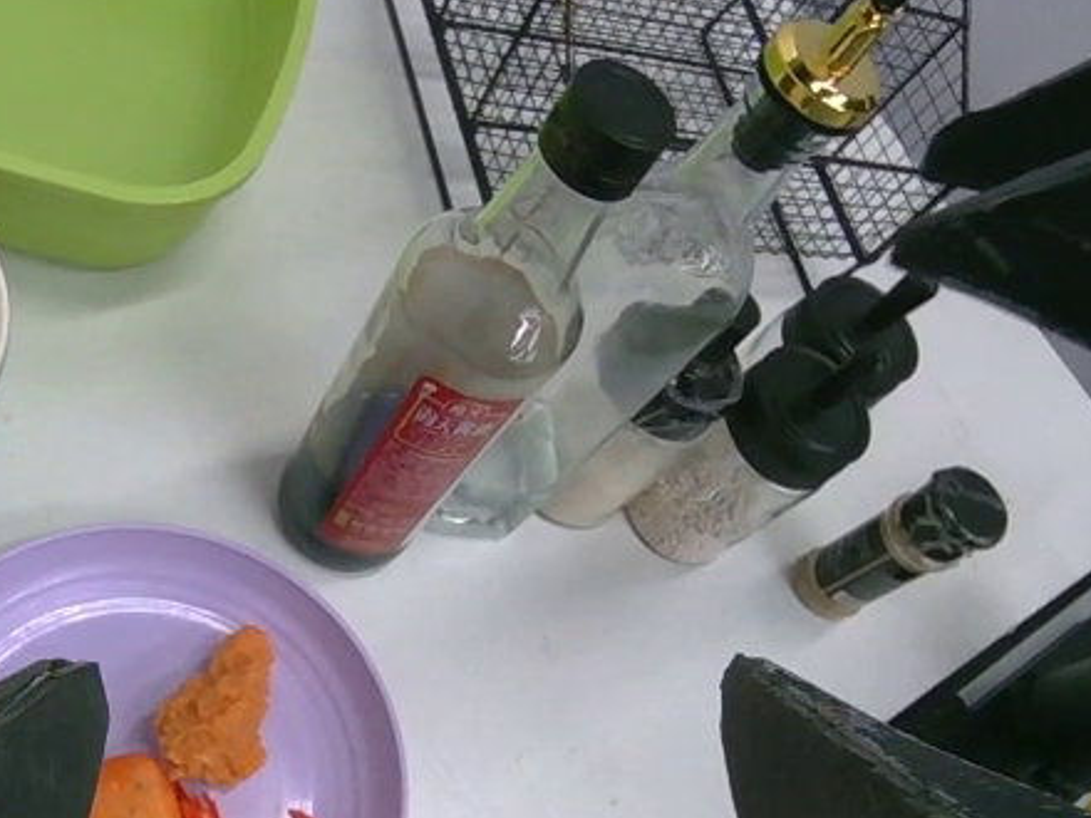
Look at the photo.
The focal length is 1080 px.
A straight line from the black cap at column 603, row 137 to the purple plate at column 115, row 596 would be 0.26m long.
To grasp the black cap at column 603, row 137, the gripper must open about 0.03m.
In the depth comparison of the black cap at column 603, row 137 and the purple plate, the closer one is the black cap.
